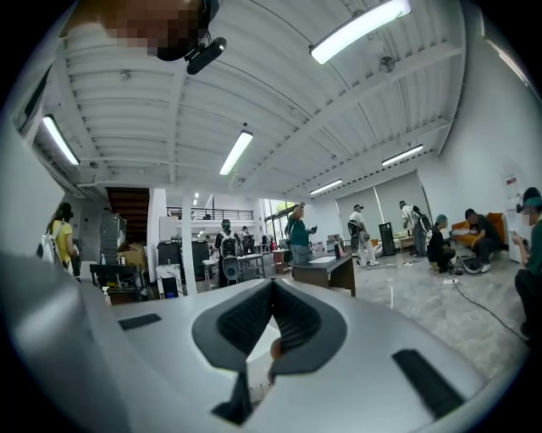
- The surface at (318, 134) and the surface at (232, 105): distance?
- Approximately 5.4 feet.
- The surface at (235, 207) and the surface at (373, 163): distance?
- Approximately 19.6 feet.
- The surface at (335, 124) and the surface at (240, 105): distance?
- Approximately 5.5 feet.
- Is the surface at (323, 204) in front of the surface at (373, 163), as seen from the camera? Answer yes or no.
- No.
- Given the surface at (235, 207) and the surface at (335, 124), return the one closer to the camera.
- The surface at (335, 124).
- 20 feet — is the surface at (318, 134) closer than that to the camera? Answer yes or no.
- Yes.
